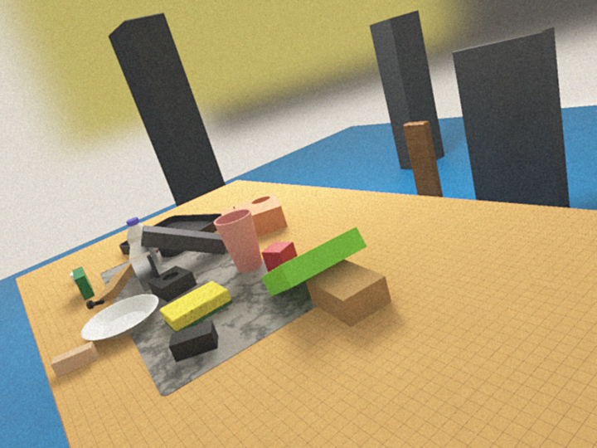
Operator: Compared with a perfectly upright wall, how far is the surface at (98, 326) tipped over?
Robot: roughly 58 degrees
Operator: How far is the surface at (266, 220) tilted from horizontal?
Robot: roughly 90 degrees
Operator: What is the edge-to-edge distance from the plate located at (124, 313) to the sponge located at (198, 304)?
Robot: roughly 2.1 centimetres
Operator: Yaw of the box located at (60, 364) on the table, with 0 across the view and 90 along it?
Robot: roughly 20 degrees
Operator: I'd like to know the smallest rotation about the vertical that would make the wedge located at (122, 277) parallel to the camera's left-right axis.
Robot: roughly 87 degrees
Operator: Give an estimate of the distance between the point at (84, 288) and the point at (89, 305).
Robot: roughly 7.8 centimetres
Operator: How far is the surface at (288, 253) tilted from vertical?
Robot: roughly 1 degree
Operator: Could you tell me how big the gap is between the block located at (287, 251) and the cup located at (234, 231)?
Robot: roughly 3.6 centimetres
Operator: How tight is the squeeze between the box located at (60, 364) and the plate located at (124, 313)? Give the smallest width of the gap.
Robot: roughly 0.7 centimetres
